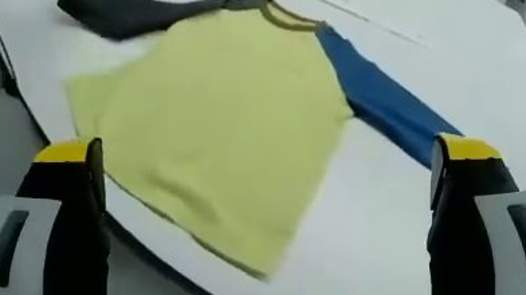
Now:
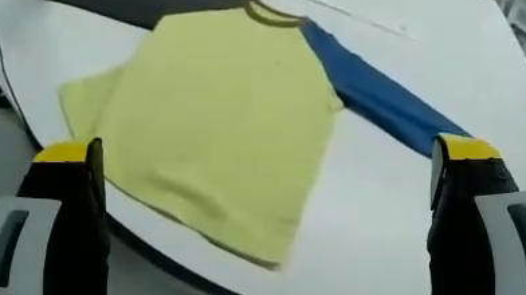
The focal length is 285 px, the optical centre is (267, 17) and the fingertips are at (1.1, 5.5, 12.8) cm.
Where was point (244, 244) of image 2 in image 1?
[235, 251]
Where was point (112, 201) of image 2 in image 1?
[111, 199]
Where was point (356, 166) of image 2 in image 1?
[360, 178]
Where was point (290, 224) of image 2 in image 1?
[283, 233]
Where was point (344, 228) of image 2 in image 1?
[340, 241]
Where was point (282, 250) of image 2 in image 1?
[272, 259]
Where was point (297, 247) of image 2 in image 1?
[288, 257]
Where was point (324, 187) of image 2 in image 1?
[324, 197]
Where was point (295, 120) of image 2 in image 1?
[302, 126]
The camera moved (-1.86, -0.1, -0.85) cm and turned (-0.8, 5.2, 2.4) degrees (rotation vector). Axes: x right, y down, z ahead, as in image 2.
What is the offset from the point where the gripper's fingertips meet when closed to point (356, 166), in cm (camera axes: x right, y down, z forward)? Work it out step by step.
Match in image 1: (360, 178)
Lens distortion: too large to triangulate
Estimated depth ~ 31.5 cm
Right of the camera ~ 11.4 cm
Down from the camera ~ 19.2 cm
Offset = (right, down, depth) - fingertips = (11.4, 19.2, 31.5) - (1.1, 5.5, 12.8) = (10.3, 13.7, 18.7) cm
Is that point where the fingertips would close? no
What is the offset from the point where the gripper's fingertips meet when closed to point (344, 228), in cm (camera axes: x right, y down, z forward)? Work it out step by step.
Match in image 1: (340, 241)
Lens distortion: too large to triangulate
Estimated depth ~ 24.3 cm
Right of the camera ~ 8.6 cm
Down from the camera ~ 23.5 cm
Offset = (right, down, depth) - fingertips = (8.6, 23.5, 24.3) - (1.1, 5.5, 12.8) = (7.5, 18.0, 11.5) cm
Is that point where the fingertips would close? no
